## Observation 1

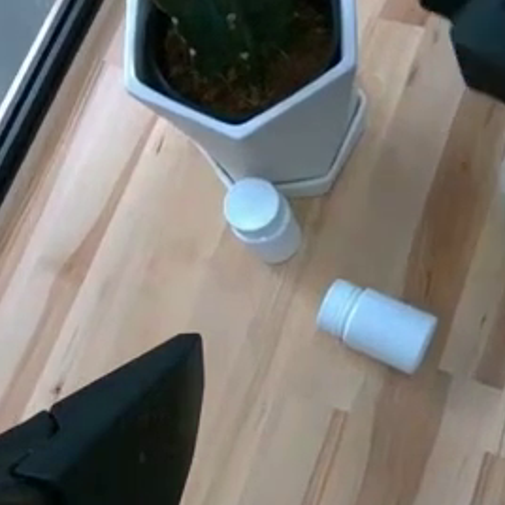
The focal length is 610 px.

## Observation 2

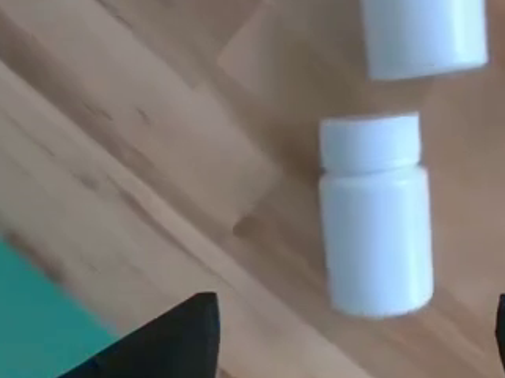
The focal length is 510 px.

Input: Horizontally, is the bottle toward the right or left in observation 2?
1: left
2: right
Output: 2
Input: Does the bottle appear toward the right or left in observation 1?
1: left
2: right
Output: 2
